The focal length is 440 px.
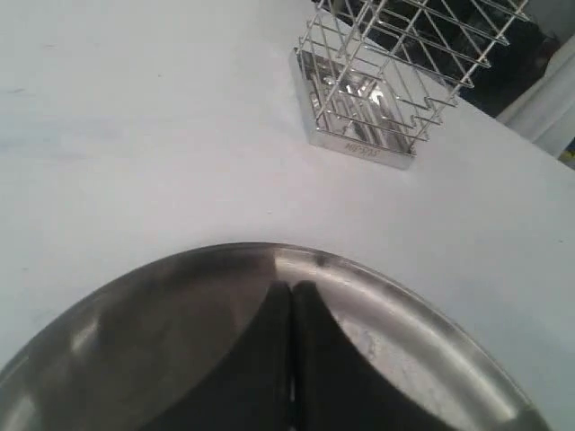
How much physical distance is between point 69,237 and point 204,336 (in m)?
0.08

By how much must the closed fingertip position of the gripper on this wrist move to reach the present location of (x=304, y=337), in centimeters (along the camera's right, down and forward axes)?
(0.2, -0.4, -3.3)

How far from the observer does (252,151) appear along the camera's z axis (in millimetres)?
312

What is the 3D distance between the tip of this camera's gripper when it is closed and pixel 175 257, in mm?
101

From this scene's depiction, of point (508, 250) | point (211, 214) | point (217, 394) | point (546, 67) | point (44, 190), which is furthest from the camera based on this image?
point (546, 67)

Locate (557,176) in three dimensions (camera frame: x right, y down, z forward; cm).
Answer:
(31.5, -2.3, 52.0)

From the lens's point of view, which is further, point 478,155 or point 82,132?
point 478,155

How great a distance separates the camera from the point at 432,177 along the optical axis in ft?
1.29

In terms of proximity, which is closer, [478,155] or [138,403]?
[138,403]

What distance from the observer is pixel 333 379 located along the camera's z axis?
73 millimetres

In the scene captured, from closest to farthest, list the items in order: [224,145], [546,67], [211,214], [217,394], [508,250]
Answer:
1. [217,394]
2. [211,214]
3. [224,145]
4. [508,250]
5. [546,67]

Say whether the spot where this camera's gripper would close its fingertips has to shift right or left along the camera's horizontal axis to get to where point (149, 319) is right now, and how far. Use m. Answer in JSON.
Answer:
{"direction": "left", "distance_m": 0.059}

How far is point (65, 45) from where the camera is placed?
1.036 ft

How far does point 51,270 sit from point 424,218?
0.25 metres

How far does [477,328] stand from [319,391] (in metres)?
0.23

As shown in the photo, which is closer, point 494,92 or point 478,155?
point 478,155

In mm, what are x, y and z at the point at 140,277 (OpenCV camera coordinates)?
(-63, 35, 191)

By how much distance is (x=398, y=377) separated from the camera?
8.60 inches

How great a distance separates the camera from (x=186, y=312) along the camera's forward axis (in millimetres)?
198

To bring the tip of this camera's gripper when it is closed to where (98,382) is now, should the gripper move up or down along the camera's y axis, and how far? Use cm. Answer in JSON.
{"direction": "down", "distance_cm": 3.7}

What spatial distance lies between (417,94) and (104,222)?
414 millimetres

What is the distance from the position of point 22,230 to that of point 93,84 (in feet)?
0.43

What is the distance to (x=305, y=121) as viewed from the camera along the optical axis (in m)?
0.37

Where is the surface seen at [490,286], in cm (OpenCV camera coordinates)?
(14.0, 6.3, 30.7)

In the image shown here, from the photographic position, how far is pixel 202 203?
25.5 cm

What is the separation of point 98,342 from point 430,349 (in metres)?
0.16

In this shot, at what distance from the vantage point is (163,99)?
316 millimetres
